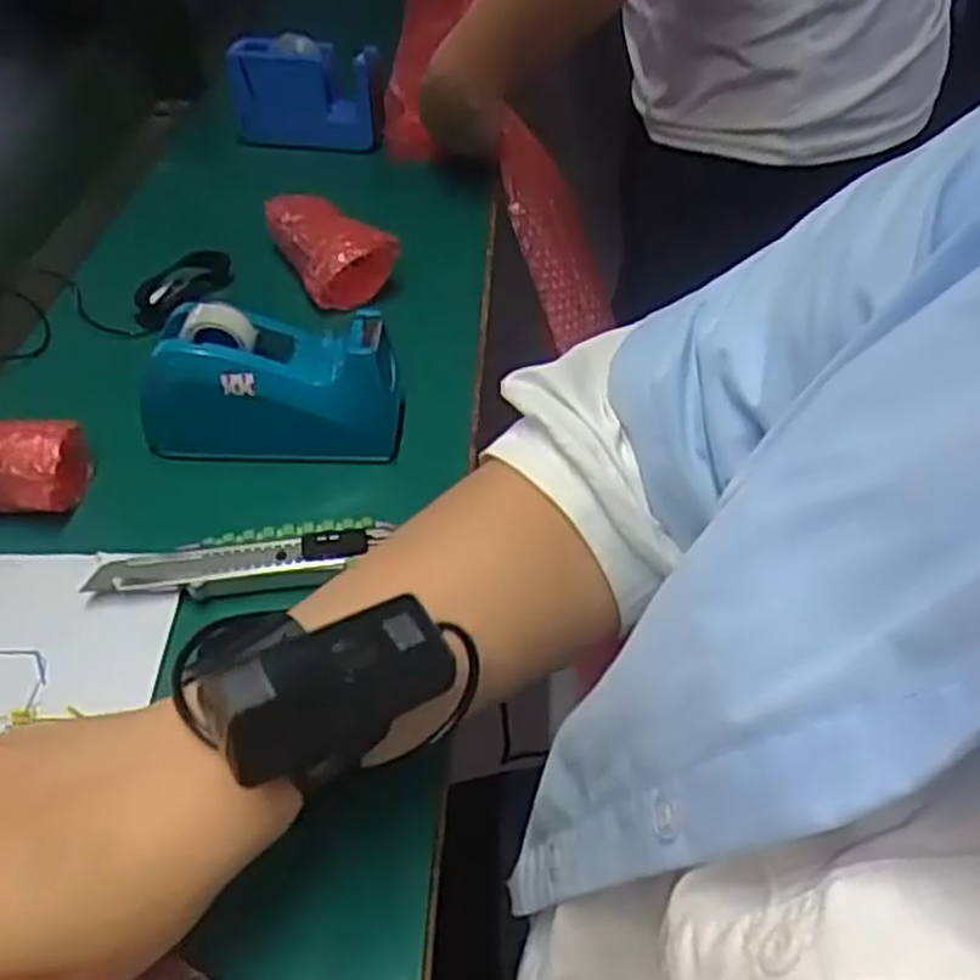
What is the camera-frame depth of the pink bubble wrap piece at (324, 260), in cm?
62.9
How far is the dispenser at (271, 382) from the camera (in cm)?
49.3
